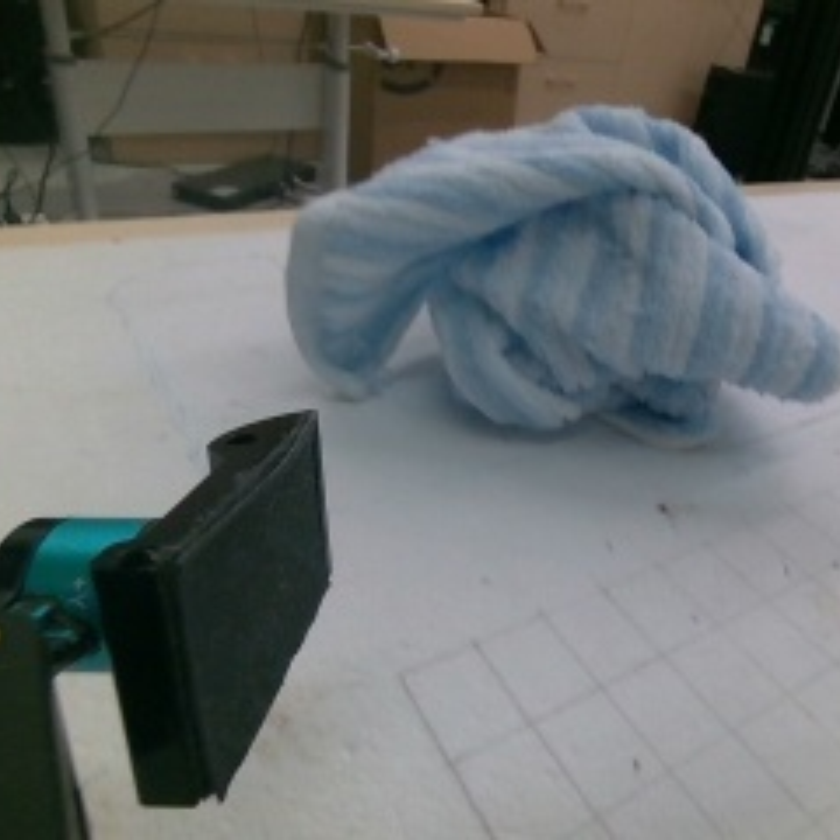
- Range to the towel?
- Depth: 22.6 centimeters.
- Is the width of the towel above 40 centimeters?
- Nope.
